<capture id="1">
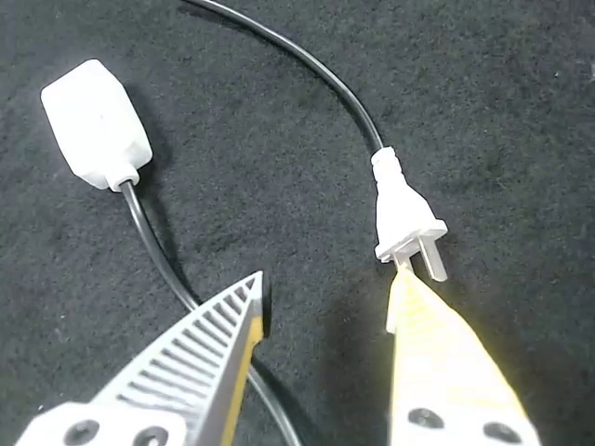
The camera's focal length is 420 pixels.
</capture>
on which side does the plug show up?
Left
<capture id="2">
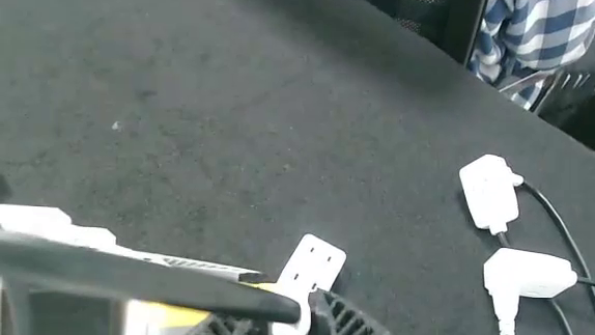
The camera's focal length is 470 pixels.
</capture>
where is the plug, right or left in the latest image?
Right
